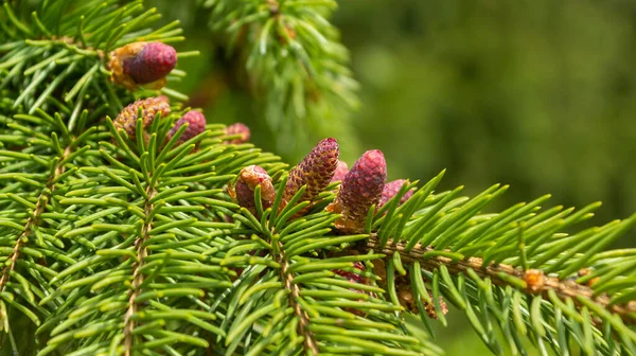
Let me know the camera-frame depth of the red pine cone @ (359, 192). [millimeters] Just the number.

229

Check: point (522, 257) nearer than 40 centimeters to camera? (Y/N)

Y

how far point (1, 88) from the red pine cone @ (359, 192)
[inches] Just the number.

4.7

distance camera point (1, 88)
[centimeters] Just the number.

27.5

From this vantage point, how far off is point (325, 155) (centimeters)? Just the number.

23.0

